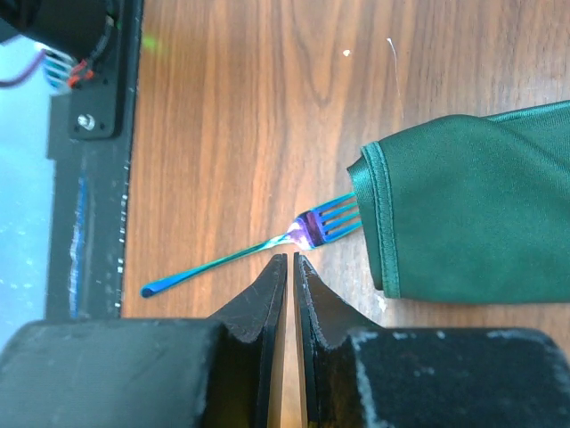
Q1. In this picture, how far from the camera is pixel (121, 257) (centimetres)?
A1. 30.8 centimetres

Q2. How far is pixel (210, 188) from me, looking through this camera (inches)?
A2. 10.4 inches

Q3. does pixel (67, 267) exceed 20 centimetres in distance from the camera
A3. yes

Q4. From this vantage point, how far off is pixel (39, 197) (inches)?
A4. 14.6 inches

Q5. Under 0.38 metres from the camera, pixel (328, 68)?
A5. yes

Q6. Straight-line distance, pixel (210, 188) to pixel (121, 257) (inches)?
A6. 4.5 inches

